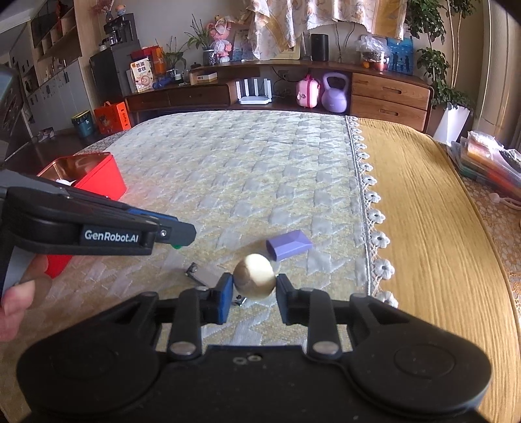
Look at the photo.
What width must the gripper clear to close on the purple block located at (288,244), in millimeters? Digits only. 21
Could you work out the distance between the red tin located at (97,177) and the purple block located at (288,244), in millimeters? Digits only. 252
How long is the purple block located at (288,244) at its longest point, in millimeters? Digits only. 37
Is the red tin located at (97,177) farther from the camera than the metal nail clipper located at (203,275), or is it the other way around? red tin
